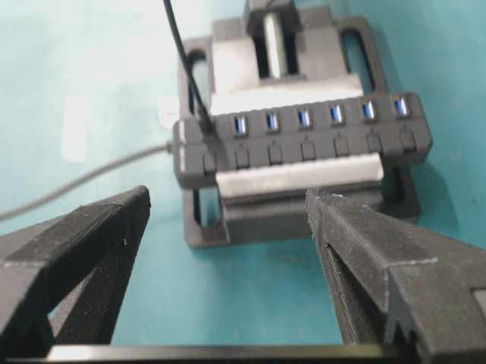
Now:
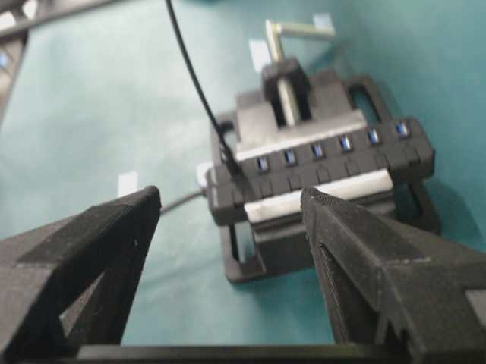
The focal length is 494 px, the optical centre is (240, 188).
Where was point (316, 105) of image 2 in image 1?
[304, 49]
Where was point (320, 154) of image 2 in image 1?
[306, 123]
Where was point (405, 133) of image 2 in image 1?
[404, 113]
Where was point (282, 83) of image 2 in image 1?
[269, 19]
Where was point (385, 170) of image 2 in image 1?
[377, 155]
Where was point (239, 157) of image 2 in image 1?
[213, 111]
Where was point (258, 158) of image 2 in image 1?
[235, 117]
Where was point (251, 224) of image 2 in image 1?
[222, 197]
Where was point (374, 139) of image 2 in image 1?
[369, 115]
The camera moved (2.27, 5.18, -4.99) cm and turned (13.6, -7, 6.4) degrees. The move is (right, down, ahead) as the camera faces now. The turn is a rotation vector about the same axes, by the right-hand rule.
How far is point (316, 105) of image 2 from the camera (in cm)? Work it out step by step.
Same point in image 1: (304, 49)
Lens distortion: small
With the camera's turn undone = (304, 49) rotated by (-13.6, 7, -6.4) degrees = (354, 159)
Shift in y = 159 − 105 = 54 px
Pixels from centre = 159 − 188 = -29 px
Depth = (focal length × move down − pixels from centre × move ahead) / shift = (494 × 5.18 − (-29) × (-4.99)) / 54 = (2558.92 − 144.71) / 54 = 2414.21 / 54 = 44.7 cm
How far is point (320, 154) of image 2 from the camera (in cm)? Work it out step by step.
Same point in image 1: (306, 123)
Lens distortion: small
With the camera's turn undone = (306, 123) rotated by (-13.6, 7, -6.4) degrees = (367, 230)
Shift in y = 230 − 154 = 76 px
Pixels from centre = 230 − 188 = 42 px
Depth = (focal length × move down − pixels from centre × move ahead) / shift = (494 × 5.18 − 42 × (-4.99)) / 76 = (2558.92 − (-209.58)) / 76 = 2768.5 / 76 = 36.4 cm
